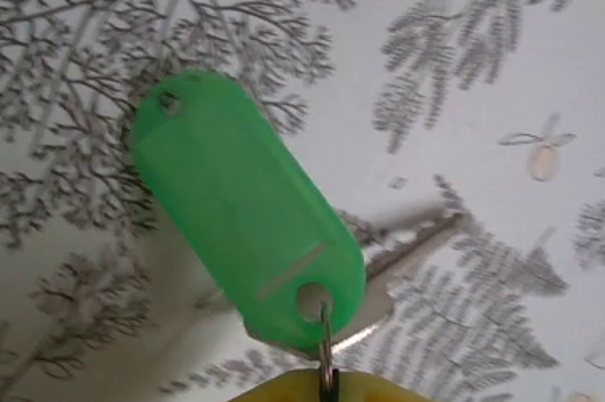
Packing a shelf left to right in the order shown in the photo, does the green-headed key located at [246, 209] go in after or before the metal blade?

before

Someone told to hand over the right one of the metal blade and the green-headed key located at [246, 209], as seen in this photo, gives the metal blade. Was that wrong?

no

